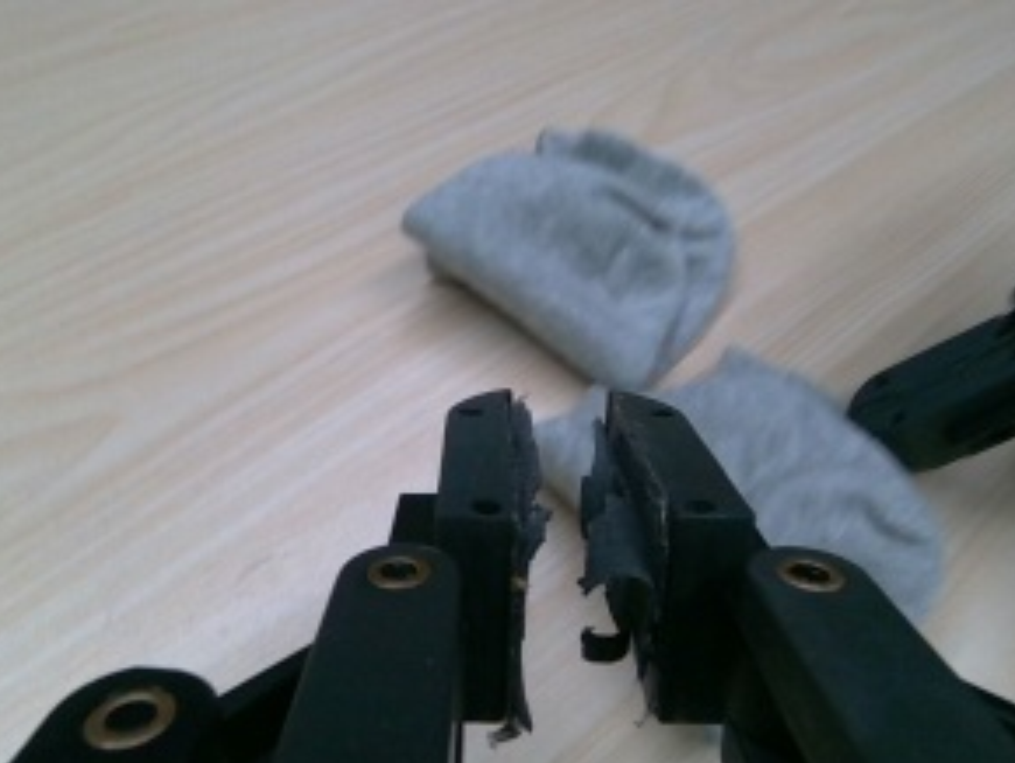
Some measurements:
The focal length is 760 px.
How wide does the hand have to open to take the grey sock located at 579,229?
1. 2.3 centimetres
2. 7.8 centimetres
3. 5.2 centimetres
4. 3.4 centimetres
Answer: 2. 7.8 centimetres
